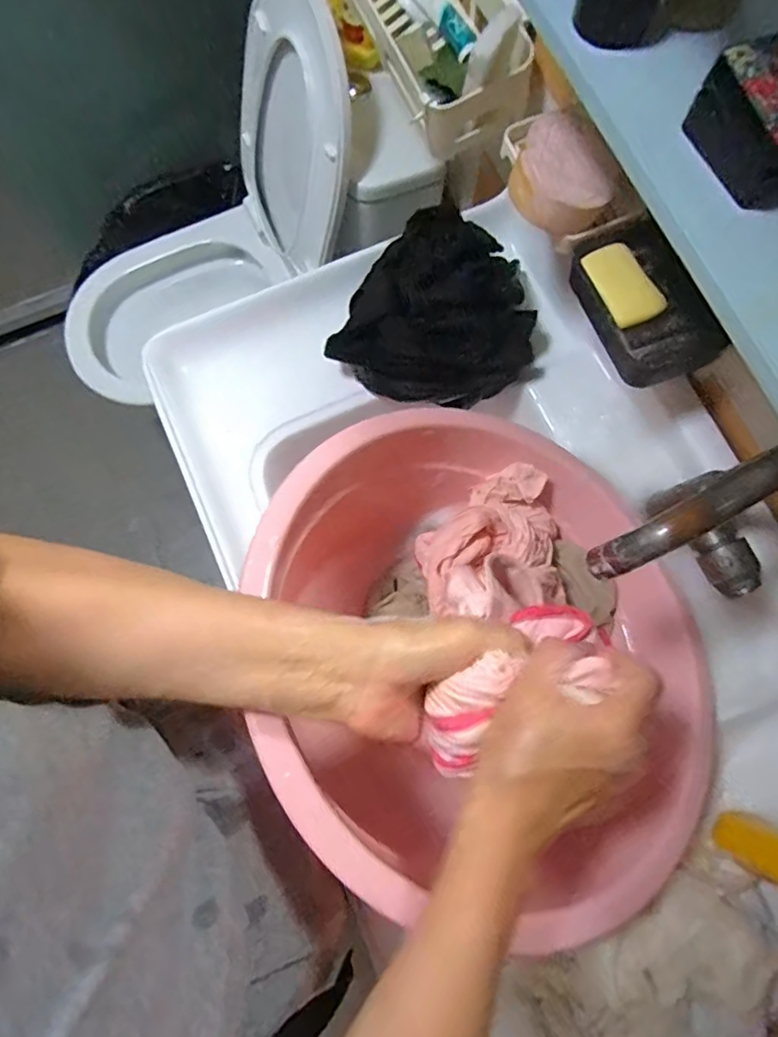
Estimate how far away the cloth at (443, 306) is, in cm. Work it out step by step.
Endpoints: (495, 238), (372, 394)
True size ≈ 20.9 cm
Apparent size = √((495 - 372)² + (394 - 238)²) = 199 px
Focal length ≈ 560 px
Distance from the camera = focal length · true size / apparent size = 560 · 20.9 / 199 = 58.8 cm
